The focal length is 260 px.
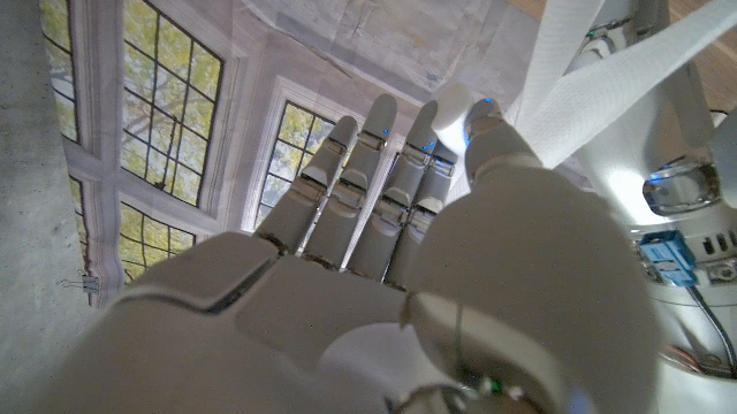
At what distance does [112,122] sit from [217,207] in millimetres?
228

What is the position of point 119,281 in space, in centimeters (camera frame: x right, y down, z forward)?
(-64.2, 15.3, 64.8)

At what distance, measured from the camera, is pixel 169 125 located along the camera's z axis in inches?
19.20

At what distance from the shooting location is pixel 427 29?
0.462 metres

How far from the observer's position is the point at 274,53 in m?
0.450

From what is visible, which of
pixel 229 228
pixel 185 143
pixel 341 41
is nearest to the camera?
pixel 341 41

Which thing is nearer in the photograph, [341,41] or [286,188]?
[341,41]

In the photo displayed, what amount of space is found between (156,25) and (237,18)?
0.452ft

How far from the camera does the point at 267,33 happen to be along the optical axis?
0.440m

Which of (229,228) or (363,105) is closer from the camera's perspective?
(363,105)

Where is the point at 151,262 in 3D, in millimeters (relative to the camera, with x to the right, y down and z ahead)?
(-532, 105, 614)

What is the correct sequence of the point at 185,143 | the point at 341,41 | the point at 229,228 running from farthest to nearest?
the point at 229,228, the point at 185,143, the point at 341,41

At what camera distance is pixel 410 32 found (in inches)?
18.10

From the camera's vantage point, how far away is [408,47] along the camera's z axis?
0.466 meters

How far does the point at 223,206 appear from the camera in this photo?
21.51 inches

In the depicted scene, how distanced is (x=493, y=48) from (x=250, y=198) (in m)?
0.552

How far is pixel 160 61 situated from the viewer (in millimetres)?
450

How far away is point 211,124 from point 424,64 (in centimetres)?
41.5

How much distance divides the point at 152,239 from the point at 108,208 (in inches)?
3.97

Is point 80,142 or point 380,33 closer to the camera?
point 380,33

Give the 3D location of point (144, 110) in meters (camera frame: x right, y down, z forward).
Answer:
(-0.428, -0.182, 0.479)

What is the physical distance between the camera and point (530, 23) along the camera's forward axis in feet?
1.568

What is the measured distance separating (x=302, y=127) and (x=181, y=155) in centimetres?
24.8
